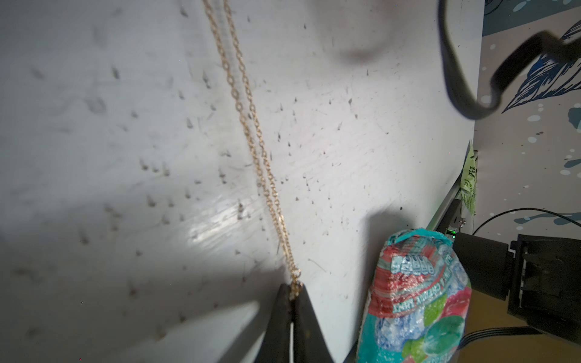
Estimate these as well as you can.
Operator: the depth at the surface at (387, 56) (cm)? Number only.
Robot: 13.9
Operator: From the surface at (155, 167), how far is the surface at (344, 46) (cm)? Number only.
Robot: 10.4
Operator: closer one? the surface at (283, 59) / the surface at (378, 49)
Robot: surface at (283, 59)
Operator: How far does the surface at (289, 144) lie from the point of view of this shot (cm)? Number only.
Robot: 9.0
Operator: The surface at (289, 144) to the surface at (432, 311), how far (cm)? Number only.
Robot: 15.1
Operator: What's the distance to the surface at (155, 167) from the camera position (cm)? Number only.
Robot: 5.8
